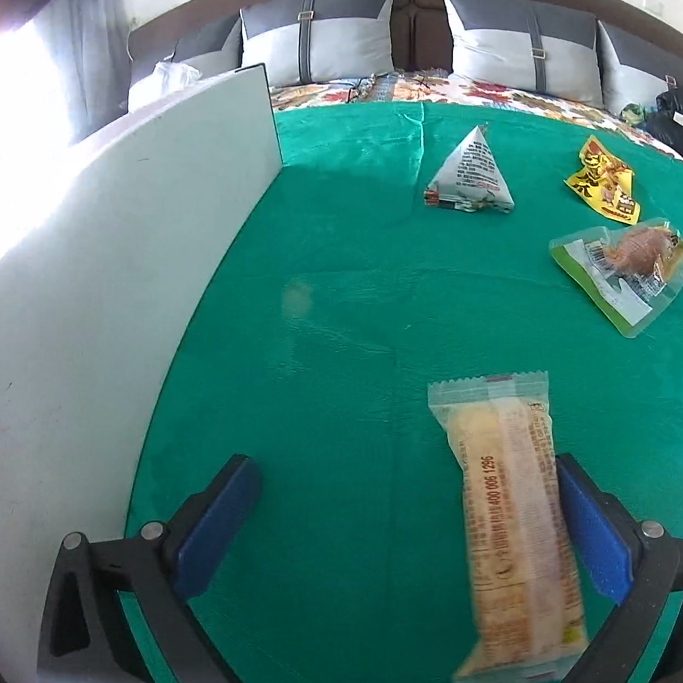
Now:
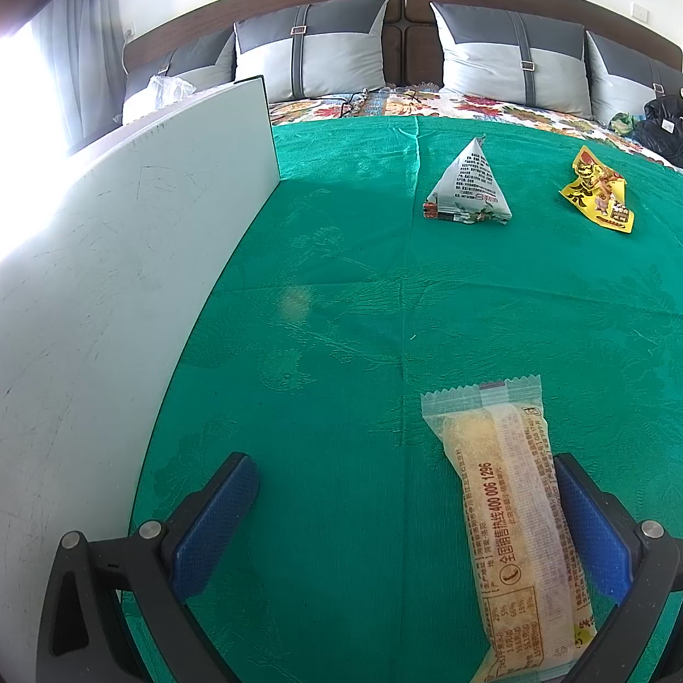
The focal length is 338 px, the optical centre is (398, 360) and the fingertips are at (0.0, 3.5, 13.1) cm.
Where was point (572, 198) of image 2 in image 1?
[578, 188]
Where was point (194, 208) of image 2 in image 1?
[195, 196]
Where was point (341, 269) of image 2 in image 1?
[338, 257]
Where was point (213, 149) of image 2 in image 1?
[215, 137]
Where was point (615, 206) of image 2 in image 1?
[621, 197]
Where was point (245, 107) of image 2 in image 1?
[246, 95]
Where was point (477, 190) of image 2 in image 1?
[479, 178]
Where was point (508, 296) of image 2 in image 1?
[508, 286]
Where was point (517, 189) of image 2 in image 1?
[521, 178]
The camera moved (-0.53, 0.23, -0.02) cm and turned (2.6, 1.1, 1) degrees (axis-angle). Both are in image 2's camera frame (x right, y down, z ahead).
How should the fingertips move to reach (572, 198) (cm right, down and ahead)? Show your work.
Match in image 1: (578, 188)
Lens distortion: too large to triangulate
Depth ≈ 23.4 cm
Right of the camera ≈ 14.8 cm
Down from the camera ≈ -13.8 cm
From the fingertips = (right, down, depth) - fingertips = (14.8, -13.8, 23.4) - (0.0, 3.5, 13.1) = (14.8, -17.3, 10.3) cm
Between the fingers? no
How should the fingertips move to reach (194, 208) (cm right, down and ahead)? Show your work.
Match in image 1: (195, 196)
Lens distortion: too large to triangulate
Depth ≈ 13.9 cm
Right of the camera ≈ -10.6 cm
Down from the camera ≈ -7.9 cm
From the fingertips = (right, down, depth) - fingertips = (-10.6, -7.9, 13.9) - (0.0, 3.5, 13.1) = (-10.6, -11.4, 0.8) cm
Between the fingers? no
